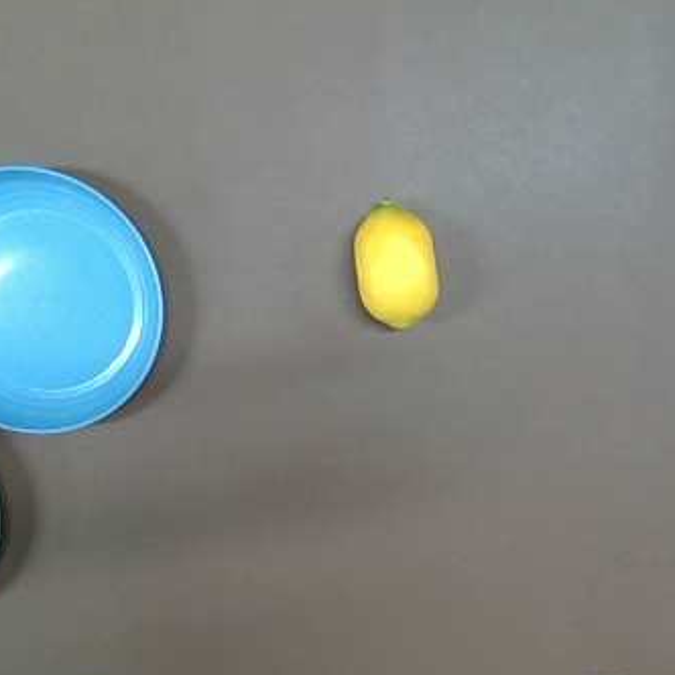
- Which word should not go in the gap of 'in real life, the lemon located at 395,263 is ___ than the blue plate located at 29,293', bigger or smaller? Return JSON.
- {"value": "bigger"}
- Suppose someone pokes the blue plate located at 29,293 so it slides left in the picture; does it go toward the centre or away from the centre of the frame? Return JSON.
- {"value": "away from the centre"}
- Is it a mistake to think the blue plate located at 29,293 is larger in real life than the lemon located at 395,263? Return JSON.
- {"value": "no"}
